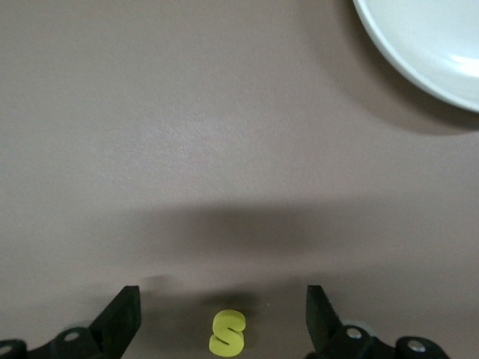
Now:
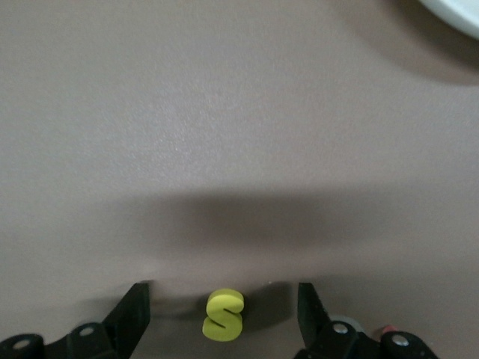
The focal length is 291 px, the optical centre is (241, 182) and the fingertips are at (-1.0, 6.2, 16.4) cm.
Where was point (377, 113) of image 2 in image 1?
[364, 147]
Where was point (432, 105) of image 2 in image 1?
[411, 144]
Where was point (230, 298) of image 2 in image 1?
[233, 318]
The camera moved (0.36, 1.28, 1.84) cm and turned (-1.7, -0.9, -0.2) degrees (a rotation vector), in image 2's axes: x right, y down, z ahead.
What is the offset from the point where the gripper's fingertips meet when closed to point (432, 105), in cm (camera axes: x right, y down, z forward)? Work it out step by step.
Same point in image 1: (411, 144)
Lens distortion: small
With the camera's turn undone = (411, 144) rotated by (1.7, 0.9, 0.2) degrees = (418, 135)
Shift in y = 135 - 105 = 30 px
Pixels from centre = 135 - 182 = -47 px
Depth = (focal length * move down - pixels from centre * move ahead) / shift = (291 * 1.28 - (-47) * 1.84) / 30 = (372.48 - (-86.48)) / 30 = 458.96 / 30 = 15.3 cm
Right of the camera = (x - centre x) * depth / focal length = (432 - 241) * 15.3 / 291 = 10.0 cm
Down from the camera = (y - centre y) * depth / focal length = (105 - 182) * 15.3 / 291 = -4.0 cm
From the fingertips = (right, down, depth) - fingertips = (10.0, -4.0, 15.3) - (-1.0, 6.2, 16.4) = (11.0, -10.2, -1.1) cm
Would closing now pinch that exact spot? no
